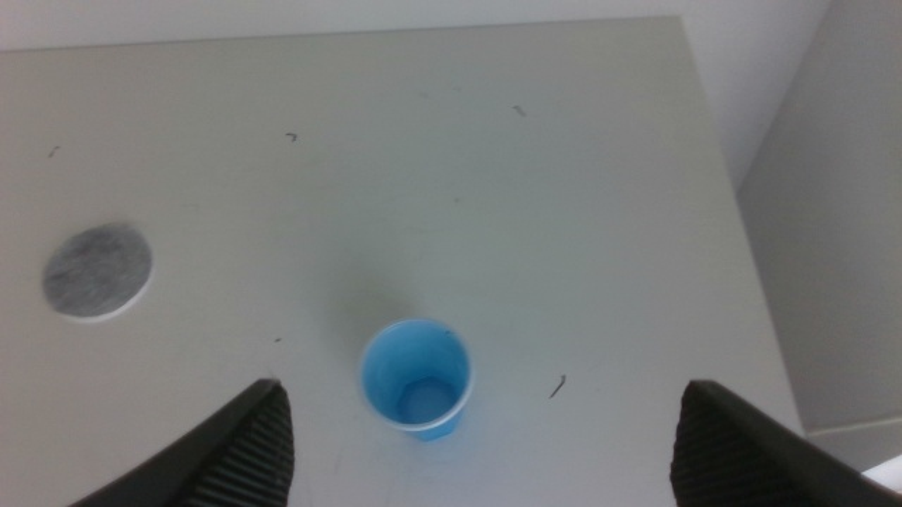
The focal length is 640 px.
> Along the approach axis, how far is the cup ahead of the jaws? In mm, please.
288 mm.
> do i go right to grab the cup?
No.
